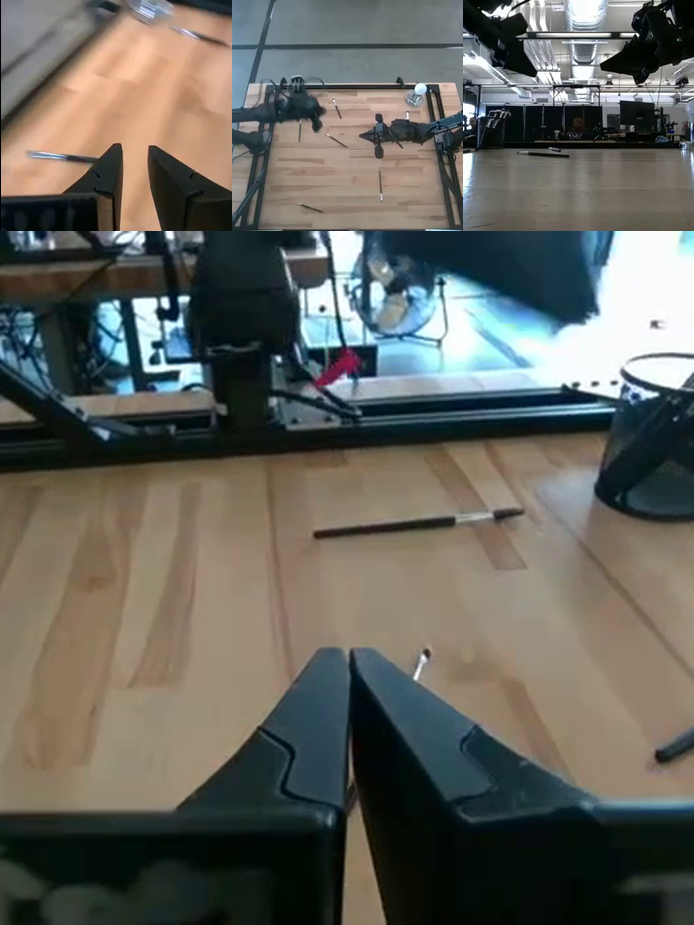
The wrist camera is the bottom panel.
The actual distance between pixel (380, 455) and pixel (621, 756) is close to 14 in.
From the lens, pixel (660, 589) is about 16 in away.
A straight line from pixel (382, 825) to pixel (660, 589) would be 15 in long.
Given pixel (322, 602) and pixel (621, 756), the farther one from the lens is pixel (322, 602).
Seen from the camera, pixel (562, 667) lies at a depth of 14 in.
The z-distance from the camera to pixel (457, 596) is 16 in.
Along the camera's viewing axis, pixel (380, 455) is 23 in out.
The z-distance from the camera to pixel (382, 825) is 3 in.
